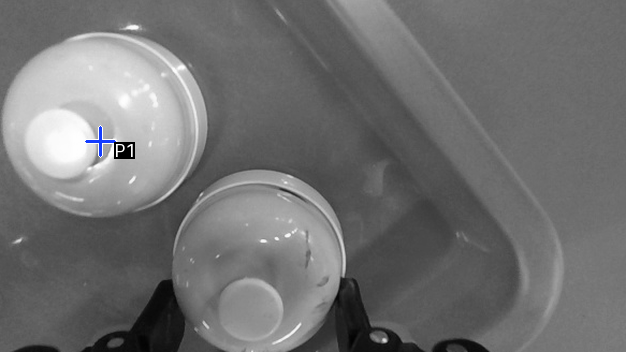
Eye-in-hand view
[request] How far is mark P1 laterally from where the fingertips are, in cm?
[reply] Left 4.8 cm
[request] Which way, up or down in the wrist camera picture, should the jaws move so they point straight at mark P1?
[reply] Up
